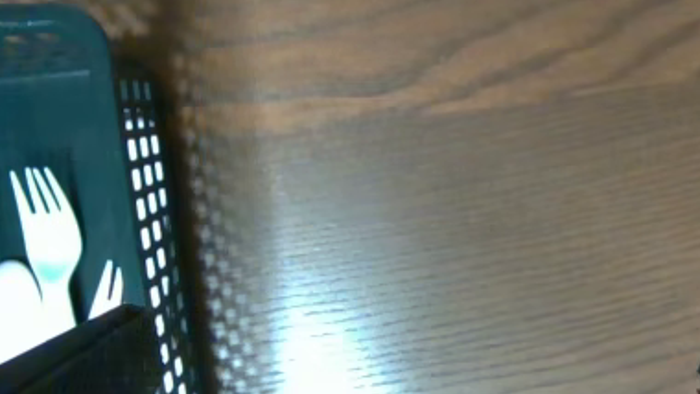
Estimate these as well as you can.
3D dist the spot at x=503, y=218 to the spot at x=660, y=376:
12.1 cm
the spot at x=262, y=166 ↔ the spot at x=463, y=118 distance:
10.3 cm
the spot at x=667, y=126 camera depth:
28.6 cm
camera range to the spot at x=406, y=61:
29.2 cm
